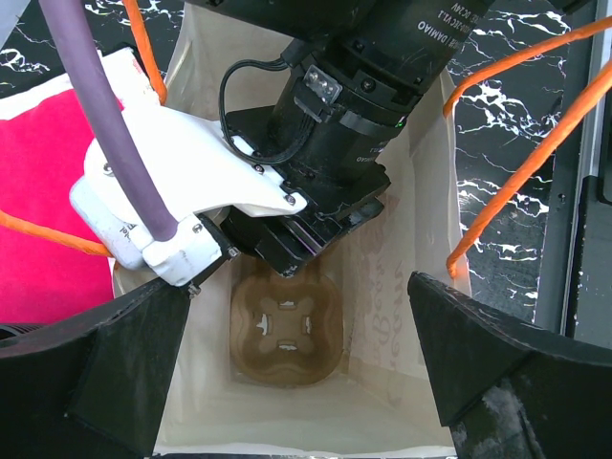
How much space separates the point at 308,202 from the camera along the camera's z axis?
17.0 cm

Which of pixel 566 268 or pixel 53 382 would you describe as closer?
pixel 53 382

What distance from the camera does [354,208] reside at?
0.189 meters

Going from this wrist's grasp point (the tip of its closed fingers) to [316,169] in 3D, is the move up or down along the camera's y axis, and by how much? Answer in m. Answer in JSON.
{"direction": "up", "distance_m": 0.048}

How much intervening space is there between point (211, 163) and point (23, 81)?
46.9cm

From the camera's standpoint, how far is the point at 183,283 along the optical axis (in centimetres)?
12.4

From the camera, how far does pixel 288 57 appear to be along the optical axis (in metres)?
0.156

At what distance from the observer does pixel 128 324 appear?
0.095 m

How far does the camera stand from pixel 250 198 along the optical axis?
0.485 feet

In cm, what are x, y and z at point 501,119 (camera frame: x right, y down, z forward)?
(24.4, -14.3, 46.4)

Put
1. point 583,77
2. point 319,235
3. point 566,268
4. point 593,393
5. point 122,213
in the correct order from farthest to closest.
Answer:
point 583,77 > point 566,268 > point 319,235 > point 122,213 > point 593,393

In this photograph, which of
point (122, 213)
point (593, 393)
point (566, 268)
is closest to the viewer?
point (593, 393)

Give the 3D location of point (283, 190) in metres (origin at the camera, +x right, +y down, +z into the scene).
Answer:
(-0.011, -0.019, 0.166)

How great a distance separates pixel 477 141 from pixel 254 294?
0.326 meters

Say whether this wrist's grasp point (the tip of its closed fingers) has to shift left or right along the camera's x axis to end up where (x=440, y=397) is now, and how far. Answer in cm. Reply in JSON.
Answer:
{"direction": "right", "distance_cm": 4.4}

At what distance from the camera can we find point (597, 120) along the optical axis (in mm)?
464

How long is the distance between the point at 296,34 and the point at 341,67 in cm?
2.8

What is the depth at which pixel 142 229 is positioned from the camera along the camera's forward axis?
0.119 metres

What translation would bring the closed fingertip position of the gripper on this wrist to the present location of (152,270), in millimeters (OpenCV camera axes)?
(-50, -7, -26)

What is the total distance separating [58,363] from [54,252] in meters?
0.333

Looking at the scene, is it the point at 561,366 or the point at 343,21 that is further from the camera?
the point at 343,21

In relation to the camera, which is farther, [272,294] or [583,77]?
[583,77]

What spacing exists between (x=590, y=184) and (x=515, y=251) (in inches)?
5.22

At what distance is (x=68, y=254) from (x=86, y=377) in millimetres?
319

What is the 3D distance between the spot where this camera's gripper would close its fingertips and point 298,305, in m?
0.219

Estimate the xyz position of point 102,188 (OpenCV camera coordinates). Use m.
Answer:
(-0.068, -0.015, 0.122)

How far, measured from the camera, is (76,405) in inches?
2.90
